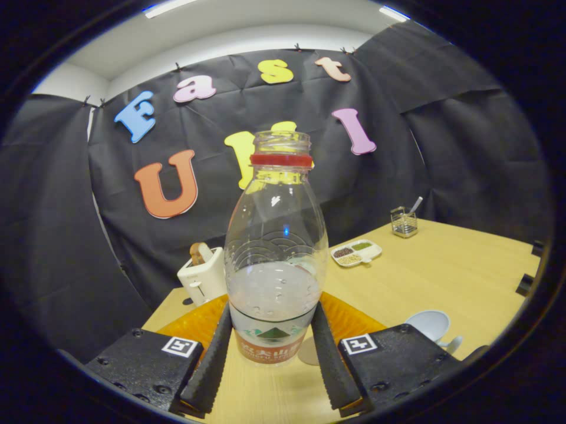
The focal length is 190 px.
Prompt: Estimate the camera's range to pixel [211, 341]. Give it in mm.
Response: Around 73 mm.

Prompt: What is the distance between the camera and pixel [187, 139]? Give it in mm.
Response: Around 667 mm.

Prompt: Which is closer to the camera if you compare pixel [372, 159] and pixel [197, 338]?
Response: Pixel [197, 338].

Prompt: What's the depth of pixel [324, 123] in this frame? Give it in mm.
Response: Around 728 mm.

Prompt: If I'm looking through this camera, how far away is pixel [295, 207]? Give it in mm.
Response: Around 94 mm.

Prompt: From this vantage point, how far off is pixel [197, 134]? Give it in mm.
Response: Around 666 mm.

Prompt: How far apart are pixel [197, 134] and pixel [211, 341] in real space, point to point? Give it in mm.
Response: Around 797 mm.

